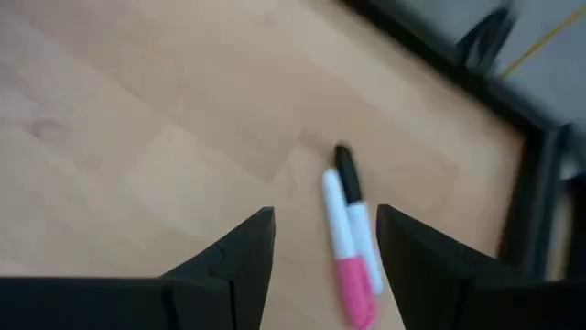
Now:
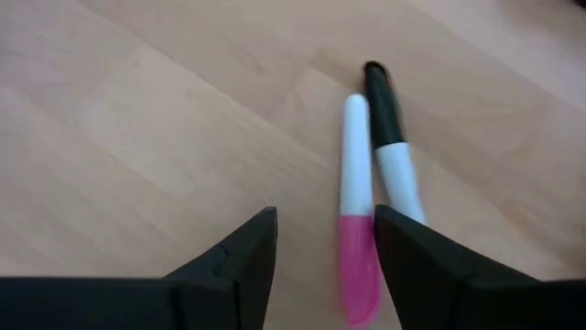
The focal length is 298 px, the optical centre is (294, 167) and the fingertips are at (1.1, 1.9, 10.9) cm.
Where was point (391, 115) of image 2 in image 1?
[355, 183]
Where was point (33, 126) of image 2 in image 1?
[87, 184]
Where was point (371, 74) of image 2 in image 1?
[342, 152]
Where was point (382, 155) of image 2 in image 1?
[351, 213]
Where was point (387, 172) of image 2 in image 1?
[355, 226]
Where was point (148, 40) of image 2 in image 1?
[177, 122]
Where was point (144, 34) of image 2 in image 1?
[173, 116]
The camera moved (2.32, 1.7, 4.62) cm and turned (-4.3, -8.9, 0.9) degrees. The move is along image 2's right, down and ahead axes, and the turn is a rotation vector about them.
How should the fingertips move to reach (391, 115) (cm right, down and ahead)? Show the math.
Same point in image 1: (355, 183)
Lens distortion: small
Corrected for the turn = (355, 183) rotated by (4.3, 8.9, -0.9) degrees = (405, 159)
Shift in y = 159 - 115 = 44 px
Pixels from centre = 159 - 167 = -8 px
Depth = (focal length · move down - pixels from centre · move ahead) / shift = (298 · 1.7 - (-8) · 4.62) / 44 = (506.6 - (-36.96)) / 44 = 543.56 / 44 = 12.4 cm
Right of the camera = (x - centre x) · depth / focal length = (391 - 294) · 12.4 / 298 = 4.0 cm
Down from the camera = (y - centre y) · depth / focal length = (115 - 167) · 12.4 / 298 = -2.2 cm
From the fingertips = (right, down, depth) - fingertips = (4.0, -2.2, 12.4) - (1.1, 1.9, 10.9) = (2.9, -4.1, 1.5) cm
Would closing now pinch that exact spot? no
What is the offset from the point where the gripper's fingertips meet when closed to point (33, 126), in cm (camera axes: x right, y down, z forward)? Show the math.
Same point in image 1: (87, 184)
Lens distortion: small
Corrected for the turn = (87, 184) rotated by (4.3, 8.9, -0.9) degrees = (150, 164)
Shift in x = 150 - 33 = 117 px
Pixels from centre = 150 - 294 = -144 px
Depth = (focal length · move right - pixels from centre · move ahead) / shift = (298 · 2.32 - (-144) · 4.62) / 117 = (691.36 - (-665.28)) / 117 = 1356.64 / 117 = 11.6 cm
Right of the camera = (x - centre x) · depth / focal length = (33 - 294) · 11.6 / 298 = -10.2 cm
Down from the camera = (y - centre y) · depth / focal length = (126 - 167) · 11.6 / 298 = -1.6 cm
From the fingertips = (right, down, depth) - fingertips = (-10.2, -1.6, 11.6) - (1.1, 1.9, 10.9) = (-11.3, -3.5, 0.7) cm
Would closing now pinch that exact spot? no
